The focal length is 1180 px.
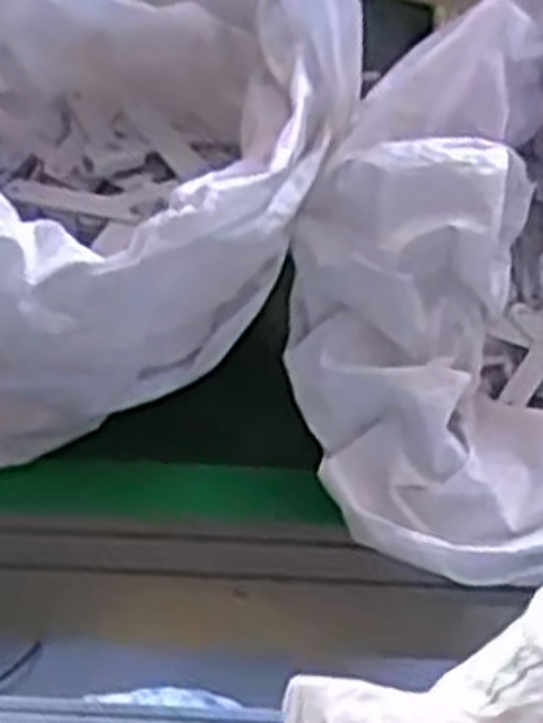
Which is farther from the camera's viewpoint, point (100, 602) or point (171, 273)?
point (100, 602)

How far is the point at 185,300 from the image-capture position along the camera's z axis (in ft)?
2.105

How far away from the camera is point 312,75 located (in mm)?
732

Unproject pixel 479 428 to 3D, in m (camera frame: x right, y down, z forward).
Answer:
(0.120, 0.039, 0.691)

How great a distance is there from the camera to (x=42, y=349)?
24.24 inches

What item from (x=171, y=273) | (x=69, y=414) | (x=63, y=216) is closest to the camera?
(x=171, y=273)

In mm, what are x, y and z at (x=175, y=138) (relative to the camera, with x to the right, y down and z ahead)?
(-64, -146, 818)

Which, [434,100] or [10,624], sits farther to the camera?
[10,624]

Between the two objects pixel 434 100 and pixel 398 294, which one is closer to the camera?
pixel 398 294

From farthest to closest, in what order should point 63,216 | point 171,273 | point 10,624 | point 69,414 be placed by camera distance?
1. point 10,624
2. point 63,216
3. point 69,414
4. point 171,273

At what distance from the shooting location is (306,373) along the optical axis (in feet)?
2.154

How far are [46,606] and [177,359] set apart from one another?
234 millimetres

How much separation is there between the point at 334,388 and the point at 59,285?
0.159 m

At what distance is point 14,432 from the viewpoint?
697mm

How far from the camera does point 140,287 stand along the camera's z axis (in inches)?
23.90

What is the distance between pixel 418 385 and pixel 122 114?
0.321m

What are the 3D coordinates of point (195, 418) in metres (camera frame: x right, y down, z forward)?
(-0.056, 0.042, 0.863)

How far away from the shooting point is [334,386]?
64.9 cm

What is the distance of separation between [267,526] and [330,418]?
8.6 centimetres

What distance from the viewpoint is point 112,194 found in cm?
77.4

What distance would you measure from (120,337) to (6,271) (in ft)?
0.284

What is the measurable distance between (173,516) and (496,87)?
31.2 centimetres

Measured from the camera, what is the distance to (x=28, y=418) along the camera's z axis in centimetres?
67.9
